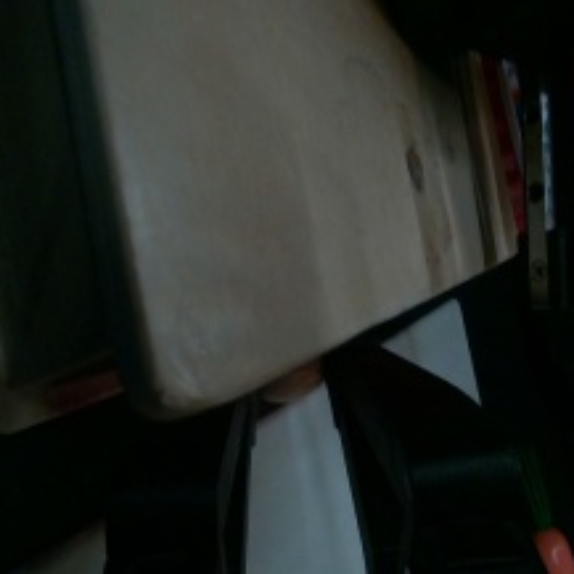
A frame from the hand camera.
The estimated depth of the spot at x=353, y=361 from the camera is 114 millimeters.
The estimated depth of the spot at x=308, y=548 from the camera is 182 millimeters.
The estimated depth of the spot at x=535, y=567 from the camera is 68 millimeters.
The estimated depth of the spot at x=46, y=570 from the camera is 119 millimeters.
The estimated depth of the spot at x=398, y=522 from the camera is 106 millimeters.
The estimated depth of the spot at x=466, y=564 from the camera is 68 millimeters.
